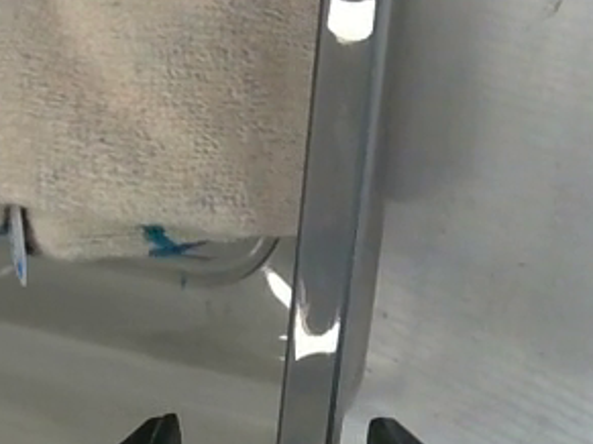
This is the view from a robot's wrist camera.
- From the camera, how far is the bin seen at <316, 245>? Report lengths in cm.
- 15.6 cm
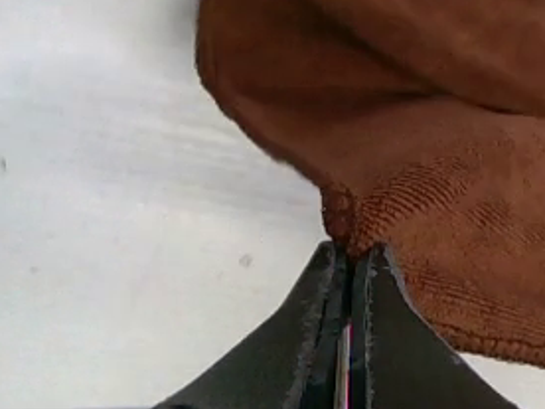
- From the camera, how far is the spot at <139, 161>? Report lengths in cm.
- 28.5 cm
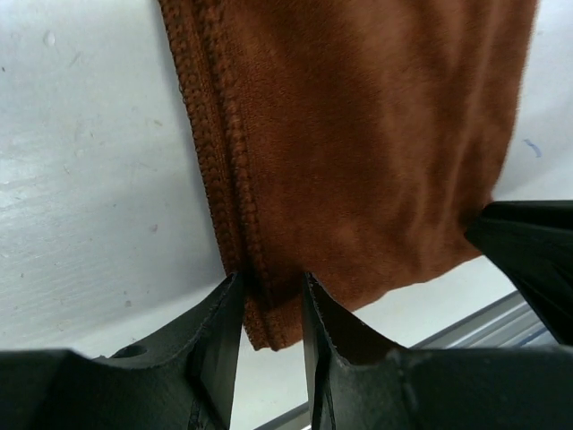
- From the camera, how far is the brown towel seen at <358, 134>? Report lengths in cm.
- 14.0 cm
